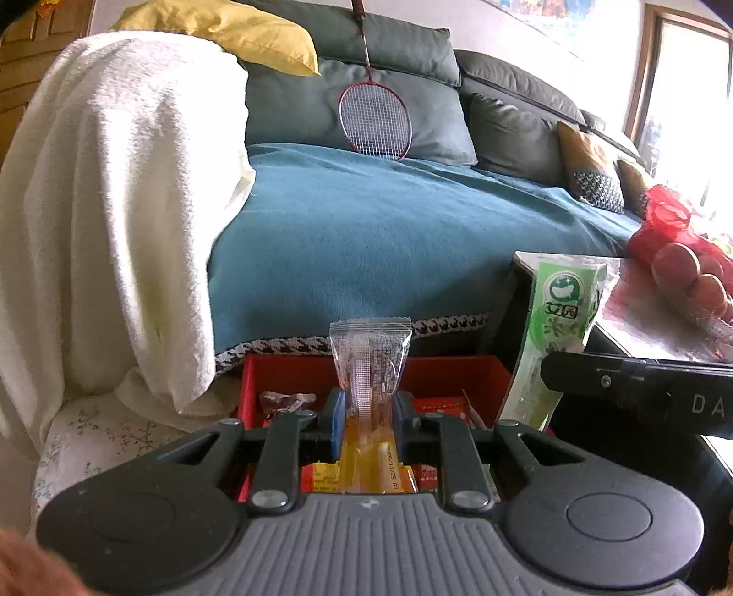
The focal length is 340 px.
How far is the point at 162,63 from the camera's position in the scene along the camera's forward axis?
173 mm

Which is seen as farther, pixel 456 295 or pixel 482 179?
pixel 482 179

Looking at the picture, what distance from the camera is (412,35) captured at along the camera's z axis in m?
0.771

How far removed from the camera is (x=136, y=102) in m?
0.159

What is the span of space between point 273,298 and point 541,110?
1.412 meters

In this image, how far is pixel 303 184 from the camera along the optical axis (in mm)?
471

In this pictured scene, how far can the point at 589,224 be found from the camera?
585mm

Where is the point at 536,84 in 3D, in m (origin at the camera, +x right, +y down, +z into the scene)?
(0.706, -0.986, 1.055)

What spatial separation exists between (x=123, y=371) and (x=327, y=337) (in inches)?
8.99

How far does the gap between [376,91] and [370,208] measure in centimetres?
57.7

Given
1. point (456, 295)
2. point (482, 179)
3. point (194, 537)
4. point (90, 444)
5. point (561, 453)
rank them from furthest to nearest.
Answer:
point (482, 179)
point (456, 295)
point (90, 444)
point (561, 453)
point (194, 537)

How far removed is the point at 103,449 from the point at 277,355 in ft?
0.698

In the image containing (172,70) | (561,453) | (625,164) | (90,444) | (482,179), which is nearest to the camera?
(561,453)

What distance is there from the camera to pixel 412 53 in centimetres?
78.9

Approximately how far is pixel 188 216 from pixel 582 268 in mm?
249

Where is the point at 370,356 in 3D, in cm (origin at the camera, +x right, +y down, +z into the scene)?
(0.1, 1.8, 16.4)

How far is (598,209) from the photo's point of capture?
1008mm

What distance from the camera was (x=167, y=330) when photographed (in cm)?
24.0

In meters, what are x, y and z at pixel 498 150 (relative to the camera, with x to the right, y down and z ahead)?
(0.454, -0.587, 1.029)

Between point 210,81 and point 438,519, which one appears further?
point 210,81

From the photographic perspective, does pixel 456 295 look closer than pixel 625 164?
Yes

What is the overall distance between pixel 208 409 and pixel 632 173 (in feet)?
6.451

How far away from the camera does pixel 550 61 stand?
1.256 meters
